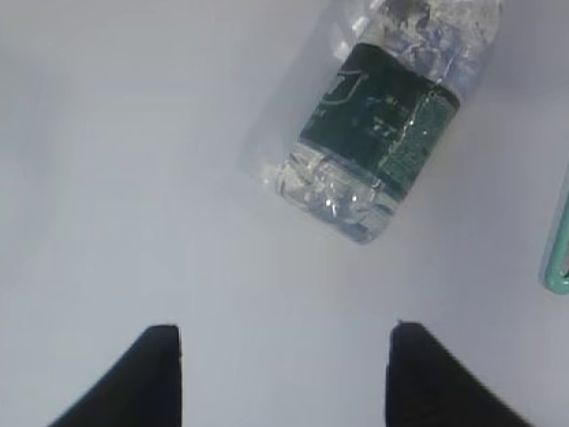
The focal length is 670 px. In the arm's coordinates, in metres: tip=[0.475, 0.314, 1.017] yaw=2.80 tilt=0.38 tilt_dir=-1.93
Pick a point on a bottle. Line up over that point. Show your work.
Bottle: pixel (367, 142)
Where the gripper would land: (274, 259)
Error right in the picture: about 0.041 m
Error up in the picture: about 0.058 m
Picture right, in the arm's axes = (cos(yaw), sin(yaw)) = (cos(2.80), sin(2.80)) = (-0.942, 0.335)
Picture up, in the arm's axes = (-sin(yaw), cos(yaw)) = (-0.335, -0.942)
Move = error right * picture right + error up * picture up = 0.041 * (-0.942, 0.335) + 0.058 * (-0.335, -0.942) = (-0.058, -0.041) m
Target = tip + move = (0.475, 0.314) + (-0.058, -0.041) = (0.417, 0.273) m
Length of the move = sqrt((-0.058)^2 + (-0.041)^2) = 0.071 m
Lined up before the move (within 0.02 m)? 0.071 >= 0.02, so no
